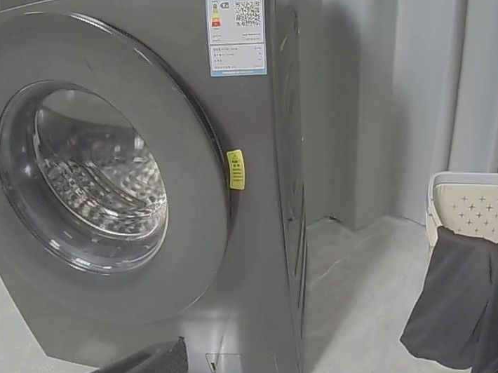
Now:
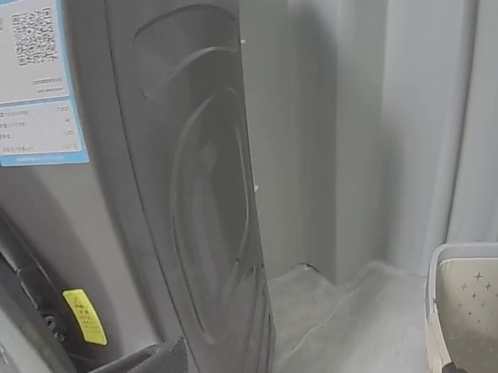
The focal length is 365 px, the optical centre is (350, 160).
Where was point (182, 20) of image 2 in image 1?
[286, 14]
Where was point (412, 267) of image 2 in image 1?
[415, 217]
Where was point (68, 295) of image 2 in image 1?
[228, 155]
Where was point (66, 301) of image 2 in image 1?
[225, 160]
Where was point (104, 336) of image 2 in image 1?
[243, 185]
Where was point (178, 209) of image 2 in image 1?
[285, 118]
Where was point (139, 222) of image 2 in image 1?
[278, 112]
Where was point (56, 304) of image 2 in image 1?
[217, 163]
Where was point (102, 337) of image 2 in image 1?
[241, 185]
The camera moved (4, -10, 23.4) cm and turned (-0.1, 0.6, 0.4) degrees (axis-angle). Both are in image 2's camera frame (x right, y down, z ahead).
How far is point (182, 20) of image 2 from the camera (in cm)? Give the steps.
Match in image 1: (286, 14)
Lens distortion: too large to triangulate
Depth ~ 28.2 cm
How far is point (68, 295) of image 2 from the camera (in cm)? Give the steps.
Match in image 1: (228, 155)
Lens distortion: too large to triangulate
Depth ~ 20.7 cm
